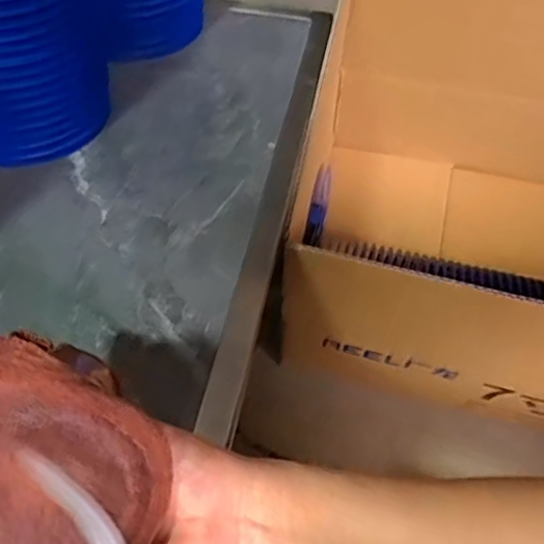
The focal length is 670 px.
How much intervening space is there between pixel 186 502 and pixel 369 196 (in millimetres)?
1019

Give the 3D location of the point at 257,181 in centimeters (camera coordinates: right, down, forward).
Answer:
(-1.4, -8.8, 64.3)

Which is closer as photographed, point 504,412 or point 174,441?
point 174,441

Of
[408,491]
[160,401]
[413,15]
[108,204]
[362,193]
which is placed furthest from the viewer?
[362,193]

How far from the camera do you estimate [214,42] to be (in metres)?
0.793

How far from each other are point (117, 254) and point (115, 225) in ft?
0.112

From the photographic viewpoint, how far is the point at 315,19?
0.836m

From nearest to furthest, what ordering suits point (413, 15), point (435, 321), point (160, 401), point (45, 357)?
point (45, 357) → point (160, 401) → point (435, 321) → point (413, 15)

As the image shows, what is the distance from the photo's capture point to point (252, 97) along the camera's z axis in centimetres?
73.1

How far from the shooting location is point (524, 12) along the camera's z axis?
2.814 feet

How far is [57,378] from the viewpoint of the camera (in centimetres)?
28.7

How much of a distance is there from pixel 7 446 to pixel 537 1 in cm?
81.6

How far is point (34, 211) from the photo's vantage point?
59.7 centimetres

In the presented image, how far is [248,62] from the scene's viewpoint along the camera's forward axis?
2.552 feet

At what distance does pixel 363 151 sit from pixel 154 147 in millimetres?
597

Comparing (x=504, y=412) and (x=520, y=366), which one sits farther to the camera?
(x=504, y=412)

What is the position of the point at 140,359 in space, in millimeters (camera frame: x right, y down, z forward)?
(-102, 68, 511)

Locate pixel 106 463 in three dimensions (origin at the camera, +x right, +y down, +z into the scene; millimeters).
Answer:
(-70, 81, 280)

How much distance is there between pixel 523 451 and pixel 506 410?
0.290ft

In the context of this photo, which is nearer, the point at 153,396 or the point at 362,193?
the point at 153,396

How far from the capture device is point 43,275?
1.815 ft

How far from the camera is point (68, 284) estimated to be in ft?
1.801

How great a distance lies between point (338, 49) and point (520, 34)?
0.841 ft
